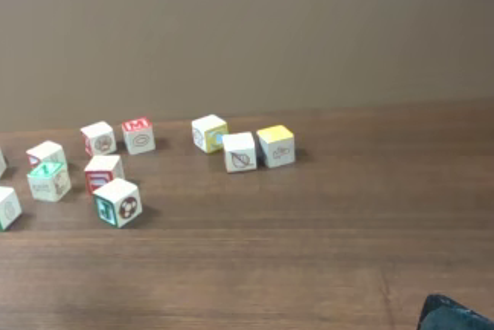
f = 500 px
Swinging the camera to the left, is the pale wooden cube @ x=116, y=196 lost from view earlier or later than the middle of the current shot?

Later.

If the hand sits mid-frame, which side of it, right or left, has less room to spare because of the red-faced cube @ x=102, y=168?

Left.

